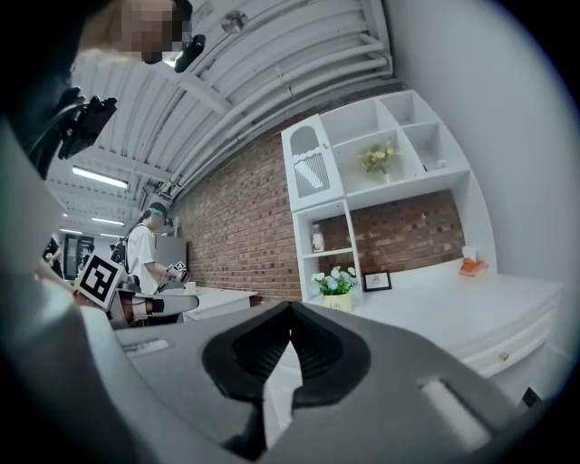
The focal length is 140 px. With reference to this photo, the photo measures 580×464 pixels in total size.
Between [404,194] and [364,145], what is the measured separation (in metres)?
0.364

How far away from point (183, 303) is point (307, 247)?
671 millimetres

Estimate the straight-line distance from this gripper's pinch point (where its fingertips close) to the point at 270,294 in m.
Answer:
1.146

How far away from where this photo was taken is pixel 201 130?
151.2cm

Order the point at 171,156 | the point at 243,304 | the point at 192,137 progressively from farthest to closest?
1. the point at 171,156
2. the point at 192,137
3. the point at 243,304

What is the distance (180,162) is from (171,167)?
0.881 feet

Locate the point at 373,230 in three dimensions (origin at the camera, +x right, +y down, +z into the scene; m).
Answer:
(0.546, -0.009, 0.817)

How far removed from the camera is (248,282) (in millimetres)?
1260

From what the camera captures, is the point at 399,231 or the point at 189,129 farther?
the point at 189,129

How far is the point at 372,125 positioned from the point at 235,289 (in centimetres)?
194.2

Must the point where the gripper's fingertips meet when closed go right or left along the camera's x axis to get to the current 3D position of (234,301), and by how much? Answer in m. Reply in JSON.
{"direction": "left", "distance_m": 0.426}

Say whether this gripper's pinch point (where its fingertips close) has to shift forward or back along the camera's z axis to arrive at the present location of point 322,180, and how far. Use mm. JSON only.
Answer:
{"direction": "forward", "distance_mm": 585}

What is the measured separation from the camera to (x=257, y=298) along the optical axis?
3.886 ft

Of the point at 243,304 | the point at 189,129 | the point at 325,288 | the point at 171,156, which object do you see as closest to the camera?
the point at 325,288

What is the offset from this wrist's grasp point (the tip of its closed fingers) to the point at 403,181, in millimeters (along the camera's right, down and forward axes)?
(526, -284, 395)

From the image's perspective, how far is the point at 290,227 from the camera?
1.122 m

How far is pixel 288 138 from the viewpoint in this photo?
2.776 ft

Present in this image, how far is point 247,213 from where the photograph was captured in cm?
137.9

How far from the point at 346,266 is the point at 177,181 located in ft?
9.729

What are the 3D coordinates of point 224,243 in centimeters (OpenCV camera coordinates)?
(-77.9, 13.4, 150.7)

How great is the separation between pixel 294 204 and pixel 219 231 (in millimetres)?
1225

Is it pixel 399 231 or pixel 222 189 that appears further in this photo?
pixel 222 189

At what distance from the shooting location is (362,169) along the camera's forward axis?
77.6 centimetres

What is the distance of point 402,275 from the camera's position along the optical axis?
24.94 inches

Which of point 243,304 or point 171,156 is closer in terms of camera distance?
point 243,304

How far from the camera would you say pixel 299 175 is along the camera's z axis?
0.763 metres

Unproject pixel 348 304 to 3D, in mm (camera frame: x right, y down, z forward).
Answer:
(224, 280, 472)
